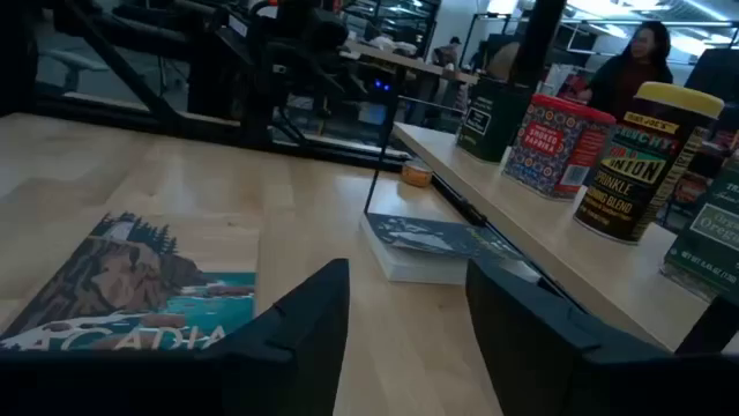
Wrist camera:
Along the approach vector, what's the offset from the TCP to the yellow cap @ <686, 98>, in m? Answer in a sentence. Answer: Ignoring sideways offset, the yellow cap @ <686, 98> is ahead of the fingertips along the tool axis by 0.153 metres.
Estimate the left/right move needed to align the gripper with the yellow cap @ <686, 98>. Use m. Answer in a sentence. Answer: Lining my fingers up with the yellow cap @ <686, 98> takes a sideways move of 0.189 metres right.
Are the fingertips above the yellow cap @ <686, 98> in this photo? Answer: No.
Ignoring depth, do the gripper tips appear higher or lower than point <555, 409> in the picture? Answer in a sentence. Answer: The gripper tips are higher in the picture.
